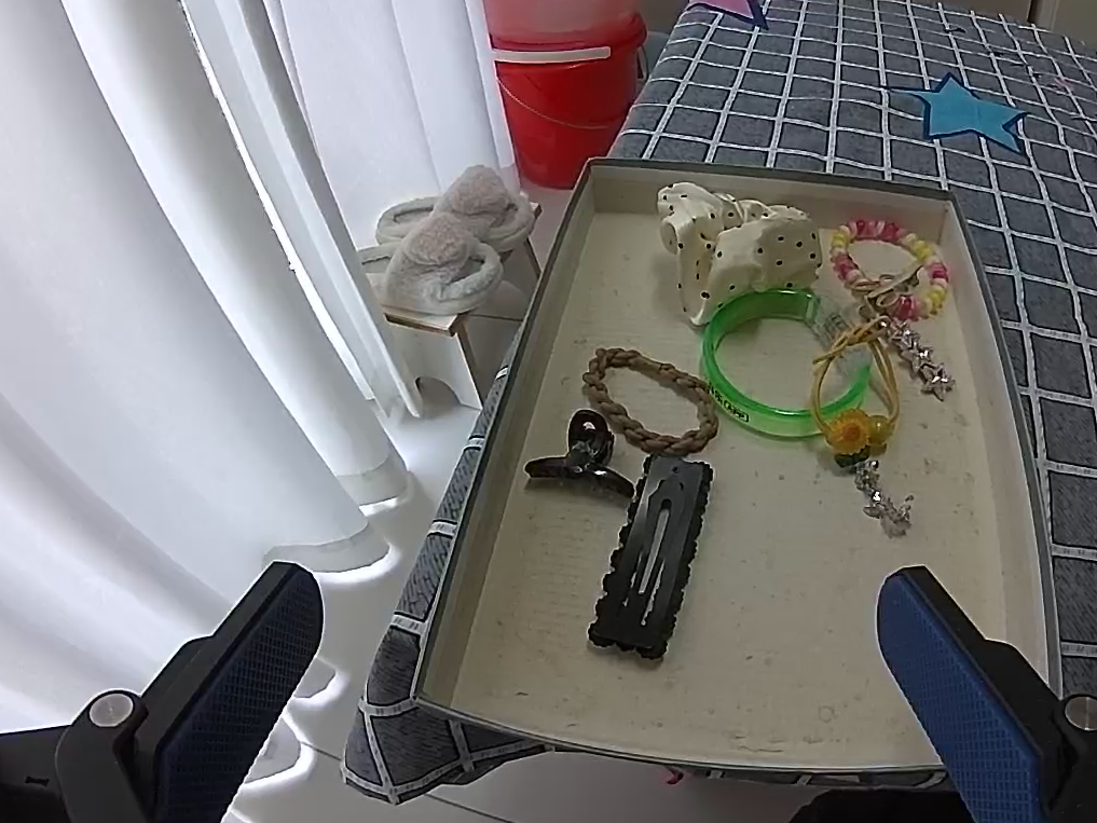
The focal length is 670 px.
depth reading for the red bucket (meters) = 1.181
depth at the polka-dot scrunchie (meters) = 0.278
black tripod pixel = Not in the image
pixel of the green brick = Not in this picture
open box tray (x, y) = [1005, 419]
